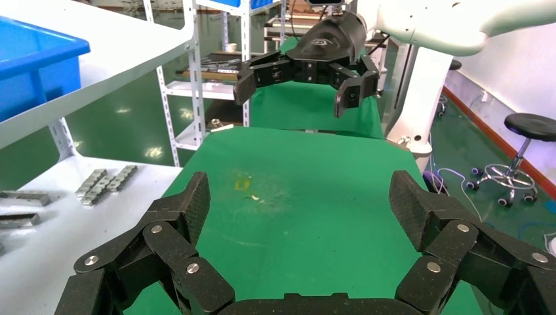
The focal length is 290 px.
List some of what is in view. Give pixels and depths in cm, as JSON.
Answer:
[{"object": "small yellow square", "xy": [242, 184], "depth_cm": 64.3}]

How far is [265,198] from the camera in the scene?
60.8 cm

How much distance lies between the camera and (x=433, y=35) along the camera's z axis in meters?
0.498

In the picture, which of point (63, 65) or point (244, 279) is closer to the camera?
point (63, 65)

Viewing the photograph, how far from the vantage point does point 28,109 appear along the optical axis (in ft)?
1.017

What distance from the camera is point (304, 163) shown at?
72.8 centimetres

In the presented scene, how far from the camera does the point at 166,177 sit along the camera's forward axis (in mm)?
824

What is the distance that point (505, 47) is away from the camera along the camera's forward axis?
2.632m

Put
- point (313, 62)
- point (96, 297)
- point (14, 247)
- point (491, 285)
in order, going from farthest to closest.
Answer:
point (14, 247) > point (313, 62) > point (491, 285) > point (96, 297)

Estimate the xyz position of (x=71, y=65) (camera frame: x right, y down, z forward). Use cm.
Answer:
(-25.6, -11.9, 35.0)

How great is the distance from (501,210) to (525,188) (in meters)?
0.303

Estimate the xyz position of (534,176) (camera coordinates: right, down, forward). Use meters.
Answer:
(1.979, 0.117, 2.190)

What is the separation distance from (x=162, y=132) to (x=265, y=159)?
201.0cm

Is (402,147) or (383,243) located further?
(402,147)

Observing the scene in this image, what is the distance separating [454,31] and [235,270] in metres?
0.551

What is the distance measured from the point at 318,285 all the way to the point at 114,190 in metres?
0.614

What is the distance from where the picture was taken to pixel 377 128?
1.233 m

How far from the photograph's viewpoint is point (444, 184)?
2111mm
